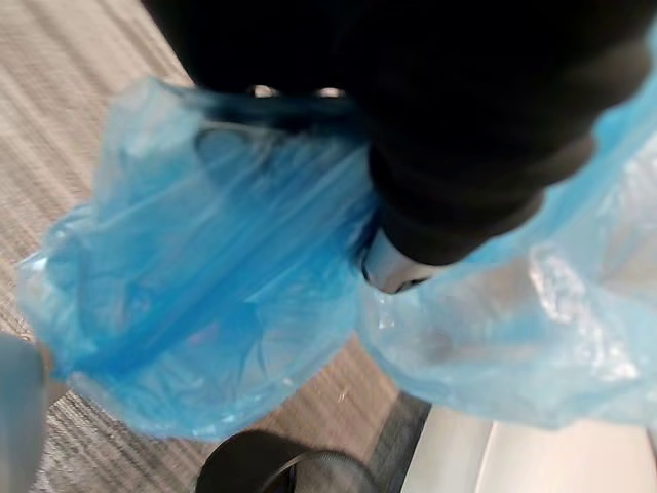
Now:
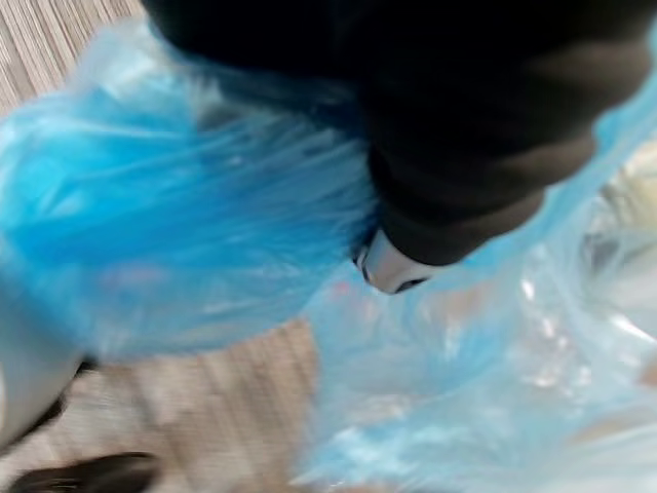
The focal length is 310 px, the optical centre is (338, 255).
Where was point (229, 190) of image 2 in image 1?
moved
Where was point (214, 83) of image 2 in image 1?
moved
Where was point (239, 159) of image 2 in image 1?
moved
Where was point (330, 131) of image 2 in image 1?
moved
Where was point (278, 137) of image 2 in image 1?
moved
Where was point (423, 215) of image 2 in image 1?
on the gripper
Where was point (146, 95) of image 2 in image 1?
moved
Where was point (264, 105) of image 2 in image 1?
moved
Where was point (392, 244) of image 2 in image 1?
on the gripper
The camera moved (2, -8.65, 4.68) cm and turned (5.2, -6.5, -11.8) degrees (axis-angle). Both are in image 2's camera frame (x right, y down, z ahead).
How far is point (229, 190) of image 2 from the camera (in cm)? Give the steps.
Same point in image 1: it moved, so can't triangulate
Depth ~ 8.5 cm
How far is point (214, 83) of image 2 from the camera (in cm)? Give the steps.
Same point in image 1: it moved, so can't triangulate
Depth ~ 6.7 cm
